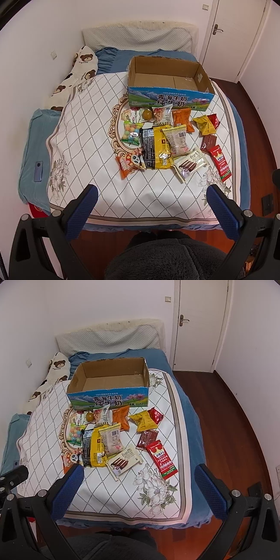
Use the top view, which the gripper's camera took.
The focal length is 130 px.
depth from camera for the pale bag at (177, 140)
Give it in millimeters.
454 mm
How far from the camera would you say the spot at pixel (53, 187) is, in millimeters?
443 mm
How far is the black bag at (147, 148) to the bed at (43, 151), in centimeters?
77.9 cm
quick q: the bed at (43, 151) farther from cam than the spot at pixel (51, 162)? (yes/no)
Yes
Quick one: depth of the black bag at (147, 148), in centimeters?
46.6 cm
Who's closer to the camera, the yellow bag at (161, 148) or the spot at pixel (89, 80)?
The yellow bag at (161, 148)
